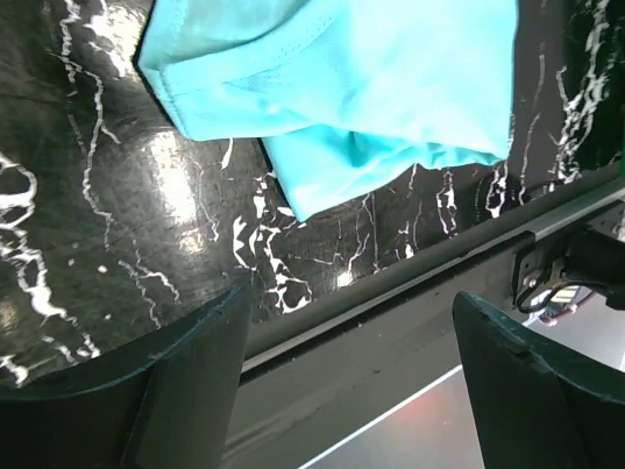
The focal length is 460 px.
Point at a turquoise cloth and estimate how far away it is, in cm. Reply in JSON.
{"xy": [368, 65], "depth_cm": 22.9}
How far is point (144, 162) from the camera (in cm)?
23.3
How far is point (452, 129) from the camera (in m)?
0.255
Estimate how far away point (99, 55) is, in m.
0.204
